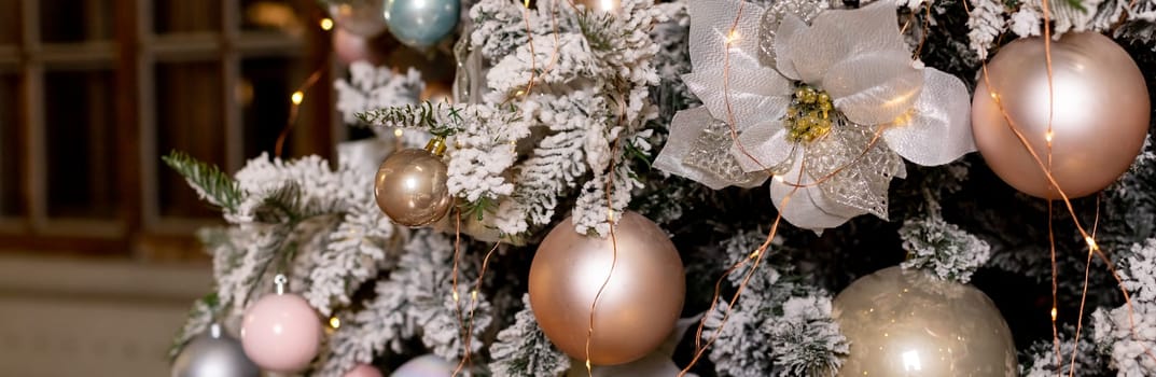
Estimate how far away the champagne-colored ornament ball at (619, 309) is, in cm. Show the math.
Edges: (527, 288), (686, 288)
Actual size ≈ 7.9 cm
Size in pixels = 686 − 527 = 159 px
Focal length ≈ 940 px
Depth = focal length × actual size / size in pixels = 940 × 7.9 / 159 = 46.7 cm
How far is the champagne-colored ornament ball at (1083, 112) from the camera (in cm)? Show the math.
Edges: (971, 115), (1150, 115)
Actual size ≈ 7.7 cm
Size in pixels = 1150 − 971 = 179 px
Depth = focal length × actual size / size in pixels = 940 × 7.7 / 179 = 40.4 cm
